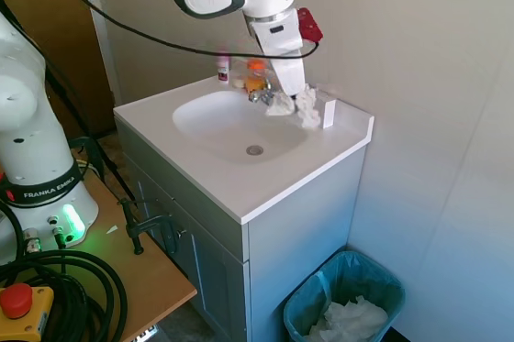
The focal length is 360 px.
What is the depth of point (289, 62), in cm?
58.3
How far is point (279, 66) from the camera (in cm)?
58.4
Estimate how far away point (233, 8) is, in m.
0.549
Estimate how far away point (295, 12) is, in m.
0.586
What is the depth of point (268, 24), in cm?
57.7
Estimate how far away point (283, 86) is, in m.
0.610
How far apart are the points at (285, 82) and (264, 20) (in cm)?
10.5
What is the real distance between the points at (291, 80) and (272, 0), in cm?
12.8
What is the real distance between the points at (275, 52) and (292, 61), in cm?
3.1
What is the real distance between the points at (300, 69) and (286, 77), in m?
0.026
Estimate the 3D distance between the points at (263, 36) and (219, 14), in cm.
7.5
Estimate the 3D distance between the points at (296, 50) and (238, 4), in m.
0.115
